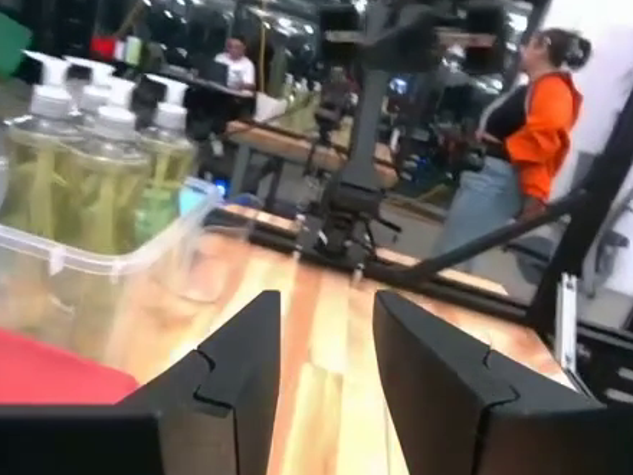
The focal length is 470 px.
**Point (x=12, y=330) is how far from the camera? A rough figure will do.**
33 centimetres

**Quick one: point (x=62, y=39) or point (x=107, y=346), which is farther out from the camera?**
Point (x=62, y=39)

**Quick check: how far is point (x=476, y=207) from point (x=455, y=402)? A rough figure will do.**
224 centimetres

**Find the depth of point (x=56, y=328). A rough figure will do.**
33 centimetres

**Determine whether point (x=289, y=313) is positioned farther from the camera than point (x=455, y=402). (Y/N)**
Y

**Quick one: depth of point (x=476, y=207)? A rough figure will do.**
218 centimetres

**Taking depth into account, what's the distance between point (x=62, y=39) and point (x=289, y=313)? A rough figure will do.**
506 centimetres

